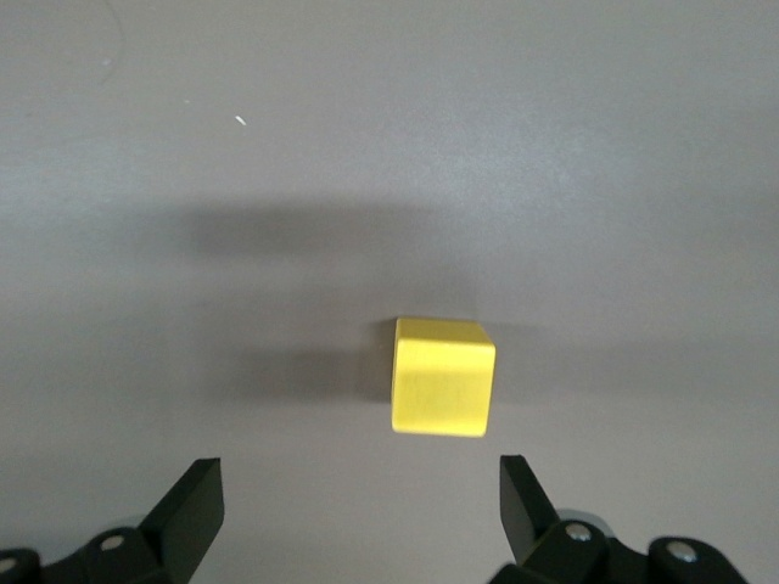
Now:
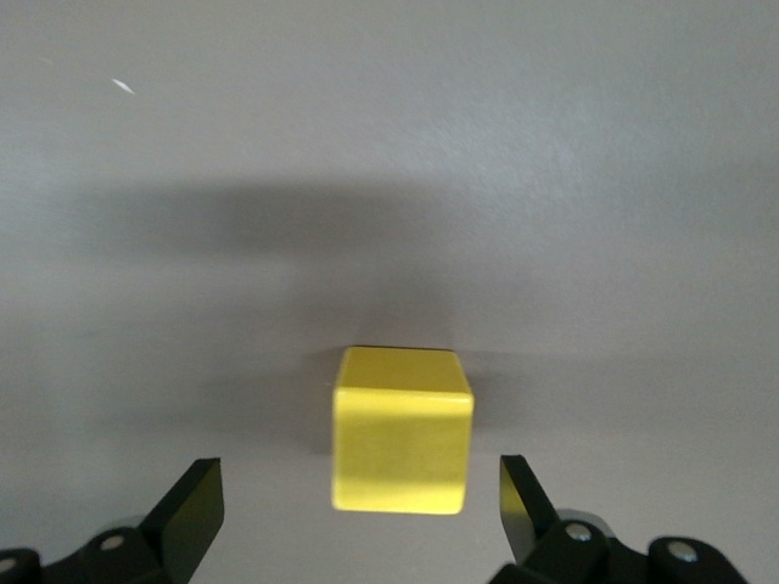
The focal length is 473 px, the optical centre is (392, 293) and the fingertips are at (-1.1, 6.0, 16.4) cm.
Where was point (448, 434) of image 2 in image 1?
[477, 376]
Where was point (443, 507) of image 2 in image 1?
[472, 431]
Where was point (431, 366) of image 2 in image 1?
[463, 330]
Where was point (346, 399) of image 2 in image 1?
[404, 347]
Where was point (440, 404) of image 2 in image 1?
[472, 353]
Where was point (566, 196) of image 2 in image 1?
[564, 207]
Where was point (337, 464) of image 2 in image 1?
[396, 396]
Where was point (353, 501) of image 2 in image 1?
[407, 424]
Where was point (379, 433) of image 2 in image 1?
[428, 372]
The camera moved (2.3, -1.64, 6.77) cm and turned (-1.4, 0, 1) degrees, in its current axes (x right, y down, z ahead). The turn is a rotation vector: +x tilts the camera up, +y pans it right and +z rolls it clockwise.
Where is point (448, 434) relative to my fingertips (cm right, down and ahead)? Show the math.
Same point in image 1: (477, 376)
Lens distortion: small
Without the rotation = (477, 376) rotated by (1.4, 0, -1) degrees = (478, 363)
Parallax in y = 363 - 434 = -71 px
Pixels from centre = 363 - 293 = 70 px
Depth = (focal length × move down - pixels from centre × move ahead) / parallax = (473 × (-1.64) - 70 × 6.77) / (-71) = (-775.72 - 473.9) / (-71) = -1249.62 / (-71) = 17.6 cm
Right of the camera = (x - centre x) × depth / focal length = (448 - 392) × 17.6 / 473 = 2.1 cm
Down from the camera = (y - centre y) × depth / focal length = (434 - 293) × 17.6 / 473 = 5.2 cm
Offset = (right, down, depth) - fingertips = (2.1, 5.2, 17.6) - (-1.1, 6.0, 16.4) = (3.2, -0.8, 1.2) cm
If I closed now, would that point be between the fingertips? maybe
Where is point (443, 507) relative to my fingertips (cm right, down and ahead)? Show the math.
Same point in image 1: (472, 431)
Lens distortion: small
Without the rotation = (472, 431) rotated by (1.4, 0, -1) degrees = (474, 417)
Parallax in y = 417 - 507 = -90 px
Pixels from centre = 417 - 293 = 124 px
Depth = (focal length × move down - pixels from centre × move ahead) / parallax = (473 × (-1.64) - 124 × 6.77) / (-90) = (-775.72 - 839.48) / (-90) = -1615.2 / (-90) = 17.9 cm
Right of the camera = (x - centre x) × depth / focal length = (443 - 392) × 17.9 / 473 = 1.9 cm
Down from the camera = (y - centre y) × depth / focal length = (507 - 293) × 17.9 / 473 = 8.1 cm
Offset = (right, down, depth) - fingertips = (1.9, 8.1, 17.9) - (-1.1, 6.0, 16.4) = (3.0, 2.1, 1.5) cm
If I closed now, would that point be between the fingertips? no
